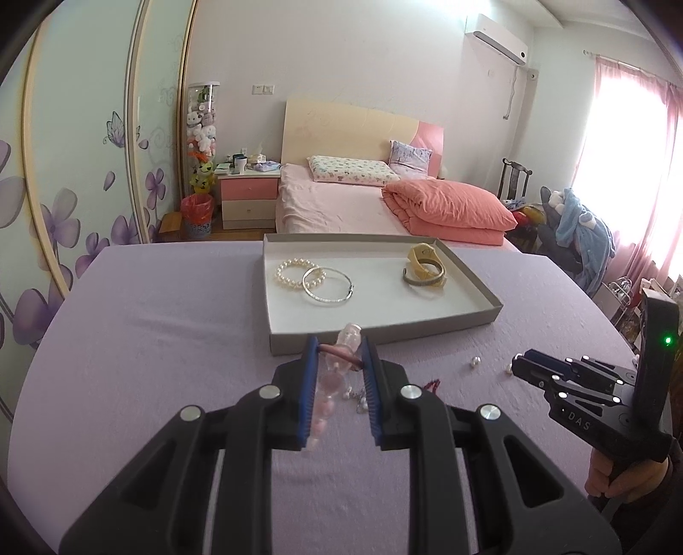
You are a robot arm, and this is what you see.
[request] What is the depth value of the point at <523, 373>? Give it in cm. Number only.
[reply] 18.1
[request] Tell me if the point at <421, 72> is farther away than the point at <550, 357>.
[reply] Yes
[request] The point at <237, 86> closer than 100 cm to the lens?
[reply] No
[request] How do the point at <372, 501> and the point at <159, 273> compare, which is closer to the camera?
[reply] point at <372, 501>
